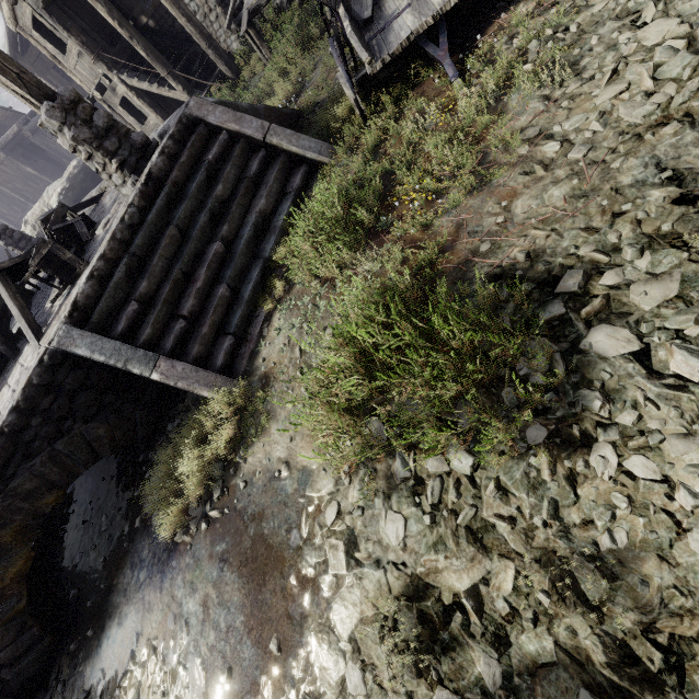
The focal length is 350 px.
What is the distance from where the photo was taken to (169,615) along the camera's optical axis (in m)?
3.41

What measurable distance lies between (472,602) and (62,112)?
6.83 m

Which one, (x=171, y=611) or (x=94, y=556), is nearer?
(x=171, y=611)

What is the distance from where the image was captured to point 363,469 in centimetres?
276

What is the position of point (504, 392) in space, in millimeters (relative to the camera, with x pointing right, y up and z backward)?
(1017, -284, -2301)

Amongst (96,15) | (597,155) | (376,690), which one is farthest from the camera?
(96,15)

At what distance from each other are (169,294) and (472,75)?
4422mm

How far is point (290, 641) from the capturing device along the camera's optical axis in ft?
8.36

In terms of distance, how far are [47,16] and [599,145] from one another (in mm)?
16691

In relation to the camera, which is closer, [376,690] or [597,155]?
[376,690]

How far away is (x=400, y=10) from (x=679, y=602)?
6044 mm

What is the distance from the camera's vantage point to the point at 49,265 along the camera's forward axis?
518 cm

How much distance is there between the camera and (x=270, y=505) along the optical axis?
320cm

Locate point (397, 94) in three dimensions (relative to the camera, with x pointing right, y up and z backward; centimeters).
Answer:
(63, 335, -462)

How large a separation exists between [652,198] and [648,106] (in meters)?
0.81

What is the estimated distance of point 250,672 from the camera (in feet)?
8.68

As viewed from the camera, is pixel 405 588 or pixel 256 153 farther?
pixel 256 153

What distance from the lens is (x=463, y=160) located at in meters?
3.28

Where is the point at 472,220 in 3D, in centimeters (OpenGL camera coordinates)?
(109, 114, -311)

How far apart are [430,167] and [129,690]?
590cm

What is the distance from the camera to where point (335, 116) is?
5508mm

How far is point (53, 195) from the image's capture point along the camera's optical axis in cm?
1940

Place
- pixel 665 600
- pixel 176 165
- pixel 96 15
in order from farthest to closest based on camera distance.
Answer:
pixel 96 15
pixel 176 165
pixel 665 600
